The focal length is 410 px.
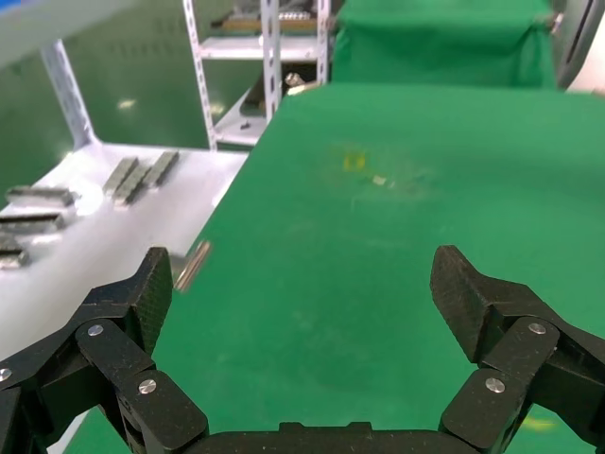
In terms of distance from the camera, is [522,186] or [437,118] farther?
[437,118]

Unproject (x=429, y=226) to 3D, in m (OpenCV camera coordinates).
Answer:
(0.149, 0.000, 0.500)

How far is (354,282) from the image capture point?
43.5 centimetres

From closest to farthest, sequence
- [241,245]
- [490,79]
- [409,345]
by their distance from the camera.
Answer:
[409,345], [241,245], [490,79]

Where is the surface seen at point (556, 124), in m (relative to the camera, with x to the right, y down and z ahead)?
(0.401, -0.163, 0.683)

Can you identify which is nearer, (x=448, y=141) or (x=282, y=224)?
(x=282, y=224)

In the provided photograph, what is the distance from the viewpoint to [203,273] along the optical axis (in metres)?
0.443

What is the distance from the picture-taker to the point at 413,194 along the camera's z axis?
0.550m

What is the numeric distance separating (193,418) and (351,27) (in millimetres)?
1328

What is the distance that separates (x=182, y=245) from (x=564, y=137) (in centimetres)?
61.5

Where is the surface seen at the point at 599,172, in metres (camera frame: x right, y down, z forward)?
(0.396, -0.073, 0.578)

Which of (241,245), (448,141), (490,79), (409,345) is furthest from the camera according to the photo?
(490,79)

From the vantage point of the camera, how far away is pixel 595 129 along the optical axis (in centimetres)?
66.9

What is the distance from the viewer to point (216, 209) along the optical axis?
527mm

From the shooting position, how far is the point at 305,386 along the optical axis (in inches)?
13.66

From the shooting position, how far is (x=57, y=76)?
829mm

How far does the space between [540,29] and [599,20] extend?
0.646 metres

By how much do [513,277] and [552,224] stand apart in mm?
110

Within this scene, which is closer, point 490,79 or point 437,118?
point 437,118

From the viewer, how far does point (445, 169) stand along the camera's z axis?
59.1cm

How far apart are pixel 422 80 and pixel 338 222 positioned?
38.56 inches

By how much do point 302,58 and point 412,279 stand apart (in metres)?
1.173

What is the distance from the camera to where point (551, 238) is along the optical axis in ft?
1.582
